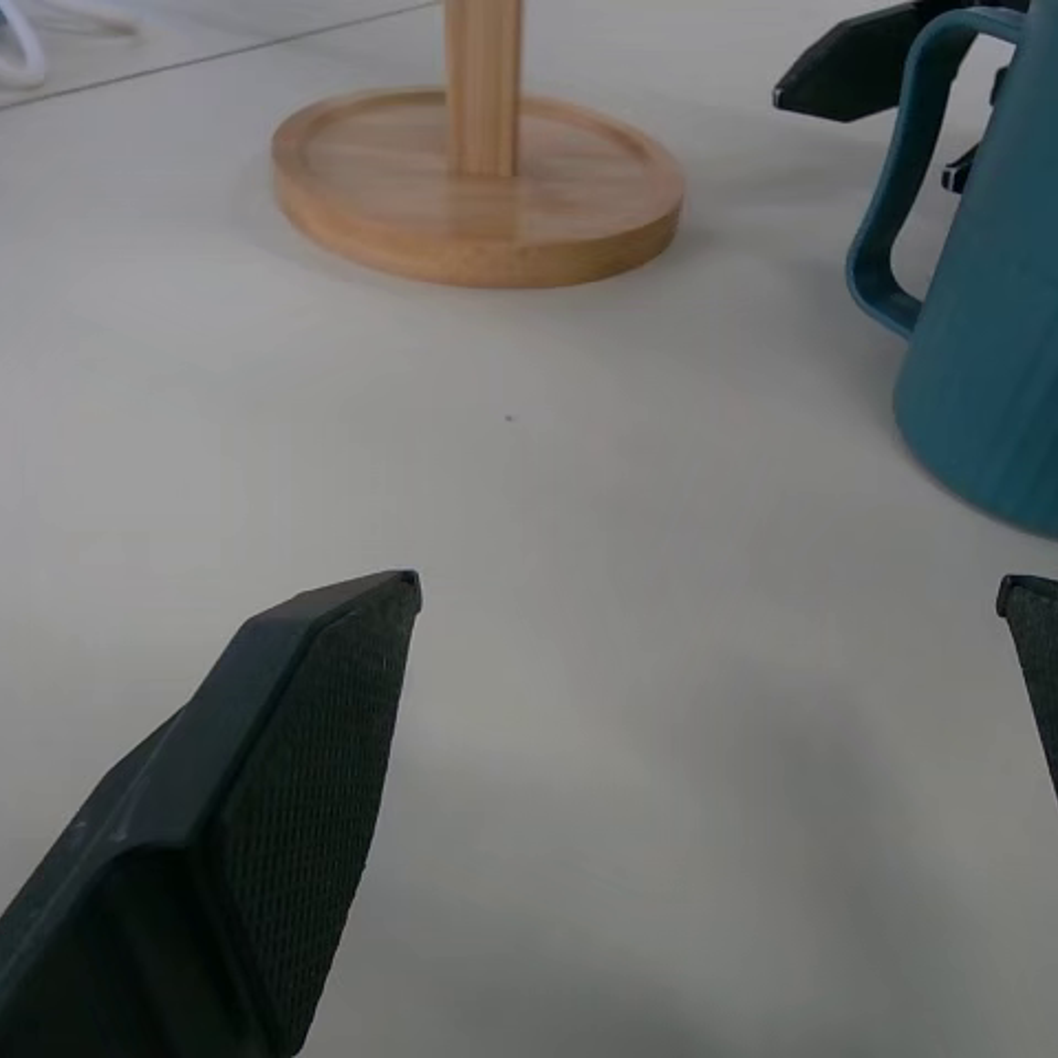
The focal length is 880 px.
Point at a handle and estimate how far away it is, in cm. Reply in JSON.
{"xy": [940, 49], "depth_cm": 20.2}
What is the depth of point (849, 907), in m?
0.12
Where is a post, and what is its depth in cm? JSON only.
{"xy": [470, 31], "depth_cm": 25.0}
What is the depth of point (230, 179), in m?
0.27
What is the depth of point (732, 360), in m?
0.23
